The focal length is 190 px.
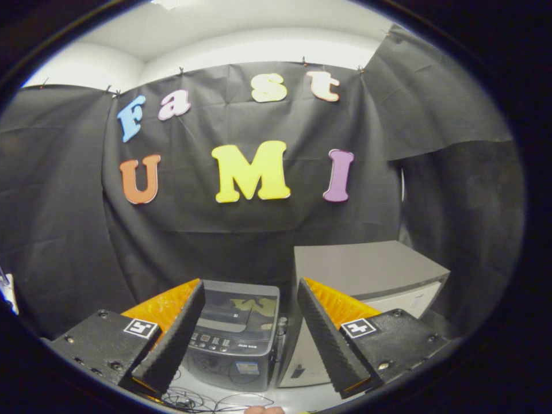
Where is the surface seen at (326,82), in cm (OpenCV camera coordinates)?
(27.2, -68.8, 66.9)

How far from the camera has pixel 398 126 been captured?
60.4cm

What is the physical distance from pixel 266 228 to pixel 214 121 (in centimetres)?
56.1

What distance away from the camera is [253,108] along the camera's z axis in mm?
678

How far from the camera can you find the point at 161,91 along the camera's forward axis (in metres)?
0.648

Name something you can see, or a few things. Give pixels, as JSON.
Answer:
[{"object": "white counter", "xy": [306, 397]}, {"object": "black cloth wall", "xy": [53, 190]}]

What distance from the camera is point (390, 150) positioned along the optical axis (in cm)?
70.4

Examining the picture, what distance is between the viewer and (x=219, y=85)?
661 millimetres

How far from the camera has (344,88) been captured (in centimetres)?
67.8

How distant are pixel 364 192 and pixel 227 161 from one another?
587 mm

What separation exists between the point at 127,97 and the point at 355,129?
128.6 cm

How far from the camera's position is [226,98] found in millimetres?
671

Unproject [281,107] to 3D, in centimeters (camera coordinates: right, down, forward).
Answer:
(3.6, -48.3, 68.2)

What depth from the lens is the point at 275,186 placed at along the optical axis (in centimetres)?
70.6

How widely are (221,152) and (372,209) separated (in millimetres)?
692
